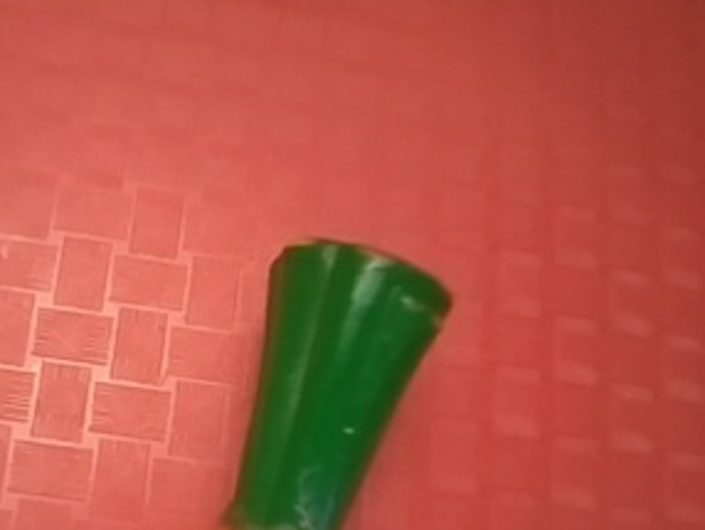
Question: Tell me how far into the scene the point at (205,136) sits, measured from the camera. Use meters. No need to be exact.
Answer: 0.11 meters

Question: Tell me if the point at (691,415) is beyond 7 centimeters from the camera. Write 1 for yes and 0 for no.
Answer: 1

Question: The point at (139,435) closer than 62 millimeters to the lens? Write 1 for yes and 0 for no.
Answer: 0

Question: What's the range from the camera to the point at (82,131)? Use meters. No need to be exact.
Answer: 0.11 meters

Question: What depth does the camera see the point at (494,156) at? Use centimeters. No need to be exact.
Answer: 12 centimeters

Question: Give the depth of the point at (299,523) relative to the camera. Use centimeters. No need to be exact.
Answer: 8 centimeters

